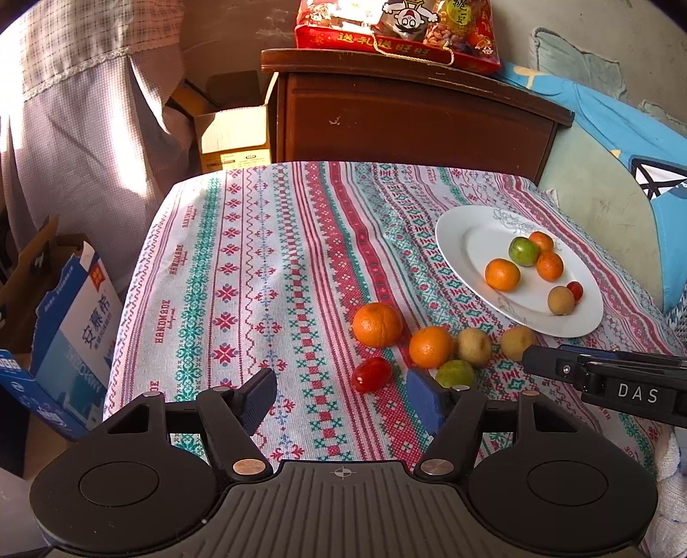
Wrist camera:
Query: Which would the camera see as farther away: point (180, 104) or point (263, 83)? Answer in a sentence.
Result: Point (263, 83), it's more distant.
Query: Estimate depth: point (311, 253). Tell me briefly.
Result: Estimated at 280 mm.
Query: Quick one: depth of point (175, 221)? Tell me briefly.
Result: 301 mm, roughly.
